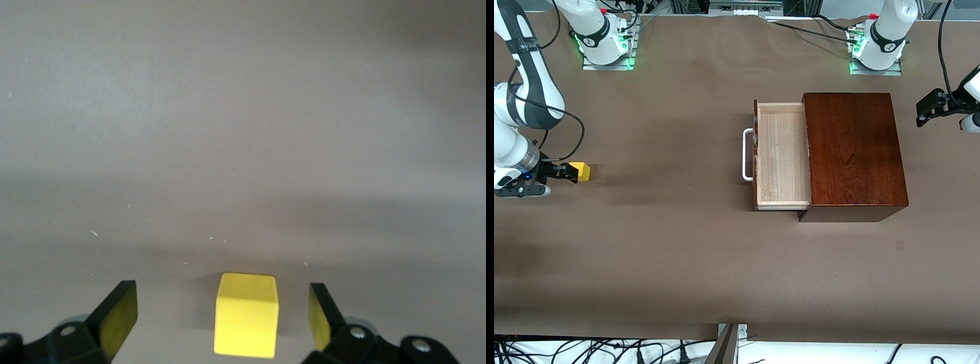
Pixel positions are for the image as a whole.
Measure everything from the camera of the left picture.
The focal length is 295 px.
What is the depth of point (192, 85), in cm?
25.7
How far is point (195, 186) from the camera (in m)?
0.27
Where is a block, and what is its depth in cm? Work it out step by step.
Location: (248, 314)
Edge pixels: (215, 312), (278, 317)
Size in pixels = √((278 - 215)² + (317 - 312)²) = 63 px
Actual size ≈ 4.9 cm
Depth = focal length × actual size / size in pixels = 295 × 4.9 / 63 = 22.9 cm
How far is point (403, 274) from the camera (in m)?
0.27
